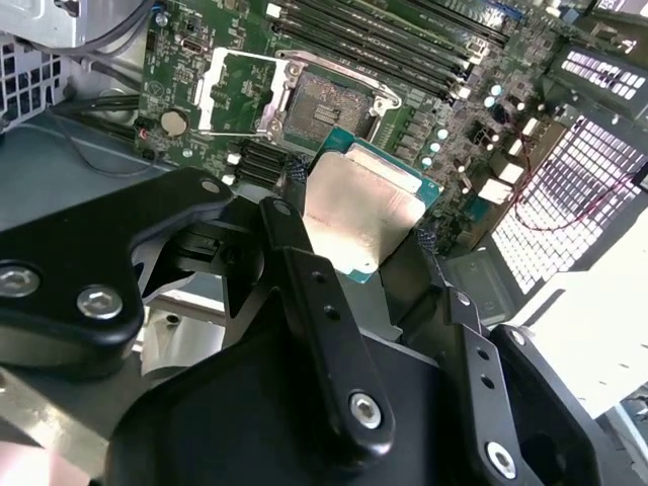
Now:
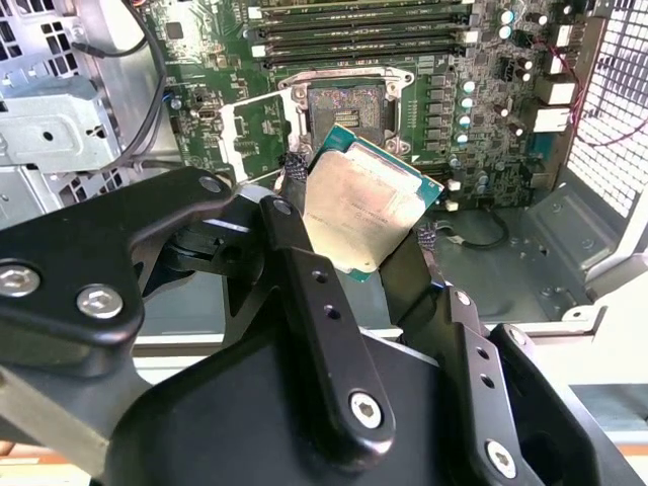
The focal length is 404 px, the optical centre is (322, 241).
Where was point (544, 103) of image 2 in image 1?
[494, 175]
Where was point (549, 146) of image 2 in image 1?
[483, 212]
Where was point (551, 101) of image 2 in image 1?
[501, 176]
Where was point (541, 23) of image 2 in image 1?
[518, 108]
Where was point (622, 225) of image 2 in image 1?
[520, 299]
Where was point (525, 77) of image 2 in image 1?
[489, 147]
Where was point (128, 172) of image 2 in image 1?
[71, 65]
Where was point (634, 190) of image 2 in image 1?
[539, 275]
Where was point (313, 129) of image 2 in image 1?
[291, 109]
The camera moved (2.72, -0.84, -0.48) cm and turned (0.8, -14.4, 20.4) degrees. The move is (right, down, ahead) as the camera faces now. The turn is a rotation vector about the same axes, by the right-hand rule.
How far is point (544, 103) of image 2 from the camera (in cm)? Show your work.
In image 1: (494, 175)
Lens distortion: small
With the camera's turn undone = (494, 175) rotated by (-0.8, 14.4, -20.4) degrees = (588, 88)
Parallax in x = 588 - 544 = 44 px
Pixels from centre = 588 - 322 = 266 px
Depth = (focal length * move right - pixels from centre * move ahead) / parallax = (404 * 2.72 - 266 * (-0.48)) / 44 = (1098.88 - (-127.68)) / 44 = 1226.56 / 44 = 27.9 cm
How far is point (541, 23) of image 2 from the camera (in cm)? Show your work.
In image 1: (518, 108)
Lens distortion: small
With the camera's turn undone = (518, 108) rotated by (-0.8, 14.4, -20.4) degrees = (588, 6)
Parallax in x = 588 - 541 = 47 px
Pixels from centre = 588 - 322 = 266 px
Depth = (focal length * move right - pixels from centre * move ahead) / parallax = (404 * 2.72 - 266 * (-0.48)) / 47 = (1098.88 - (-127.68)) / 47 = 1226.56 / 47 = 26.1 cm
